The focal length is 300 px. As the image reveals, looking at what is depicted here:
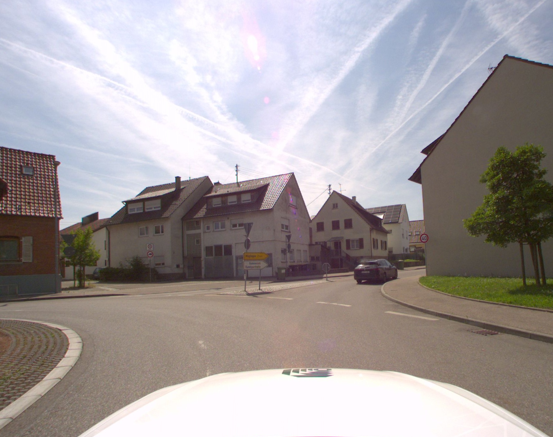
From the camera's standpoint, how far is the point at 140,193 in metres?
40.2

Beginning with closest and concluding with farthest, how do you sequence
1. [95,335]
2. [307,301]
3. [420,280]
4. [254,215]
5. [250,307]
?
[95,335], [250,307], [307,301], [420,280], [254,215]

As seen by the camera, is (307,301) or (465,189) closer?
(307,301)

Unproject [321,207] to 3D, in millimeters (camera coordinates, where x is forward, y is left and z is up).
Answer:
(40915, -6198, 1341)

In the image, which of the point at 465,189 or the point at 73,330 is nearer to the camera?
the point at 73,330

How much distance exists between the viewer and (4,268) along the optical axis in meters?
18.5

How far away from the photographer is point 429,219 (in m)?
18.4

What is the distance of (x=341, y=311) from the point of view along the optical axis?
8.53m

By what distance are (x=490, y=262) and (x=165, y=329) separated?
16.5m

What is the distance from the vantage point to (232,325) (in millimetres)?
7100

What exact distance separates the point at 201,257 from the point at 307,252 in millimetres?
11891

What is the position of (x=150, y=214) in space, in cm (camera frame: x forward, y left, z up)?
(3307, 1294, 23)

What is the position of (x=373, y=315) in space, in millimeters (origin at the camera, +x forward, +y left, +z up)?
(7779, -2633, -2602)

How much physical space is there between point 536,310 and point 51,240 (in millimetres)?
24243

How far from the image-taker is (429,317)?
290 inches

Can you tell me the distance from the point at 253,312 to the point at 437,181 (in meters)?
15.1

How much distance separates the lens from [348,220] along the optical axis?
38804mm

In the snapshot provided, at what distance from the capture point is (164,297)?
49.2ft

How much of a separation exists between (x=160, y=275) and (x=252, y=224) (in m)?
10.8

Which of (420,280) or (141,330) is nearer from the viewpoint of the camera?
(141,330)

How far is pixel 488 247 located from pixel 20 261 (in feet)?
87.7

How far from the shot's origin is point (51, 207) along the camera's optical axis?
822 inches

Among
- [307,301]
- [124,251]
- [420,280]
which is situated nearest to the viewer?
[307,301]
